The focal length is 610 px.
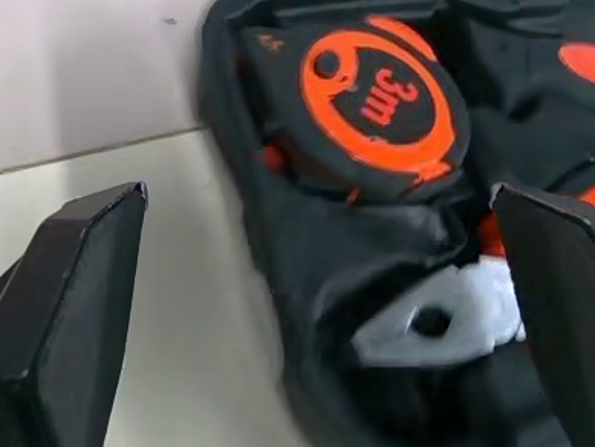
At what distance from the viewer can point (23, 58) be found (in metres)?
0.157

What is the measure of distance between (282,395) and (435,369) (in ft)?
0.111

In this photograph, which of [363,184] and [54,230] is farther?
[363,184]

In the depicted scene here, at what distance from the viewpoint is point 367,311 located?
136 mm

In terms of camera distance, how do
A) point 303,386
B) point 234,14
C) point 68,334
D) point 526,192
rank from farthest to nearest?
point 234,14 > point 303,386 > point 526,192 > point 68,334

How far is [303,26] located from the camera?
157mm

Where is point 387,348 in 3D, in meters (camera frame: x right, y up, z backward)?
(0.019, -0.026, -0.130)

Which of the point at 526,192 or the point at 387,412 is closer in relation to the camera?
the point at 526,192

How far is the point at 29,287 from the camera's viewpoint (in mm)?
68

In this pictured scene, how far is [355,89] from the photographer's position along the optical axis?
152mm

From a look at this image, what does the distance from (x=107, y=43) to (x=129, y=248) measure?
95mm

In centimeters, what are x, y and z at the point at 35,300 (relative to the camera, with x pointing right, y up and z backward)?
(-2.9, -0.9, -6.6)

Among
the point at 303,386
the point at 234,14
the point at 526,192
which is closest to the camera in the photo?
the point at 526,192

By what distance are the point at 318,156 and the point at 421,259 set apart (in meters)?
0.034

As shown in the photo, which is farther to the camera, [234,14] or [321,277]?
[234,14]

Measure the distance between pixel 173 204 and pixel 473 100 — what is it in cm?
9.4

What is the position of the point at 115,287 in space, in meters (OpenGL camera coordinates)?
(-0.026, -0.009, -0.084)

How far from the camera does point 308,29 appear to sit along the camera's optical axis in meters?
0.156

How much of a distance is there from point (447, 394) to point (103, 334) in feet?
0.273

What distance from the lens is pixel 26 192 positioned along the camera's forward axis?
14.2cm

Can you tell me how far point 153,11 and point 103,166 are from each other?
5.7 centimetres

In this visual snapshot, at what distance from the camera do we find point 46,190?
0.143 metres

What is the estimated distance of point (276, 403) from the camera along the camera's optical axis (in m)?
0.136
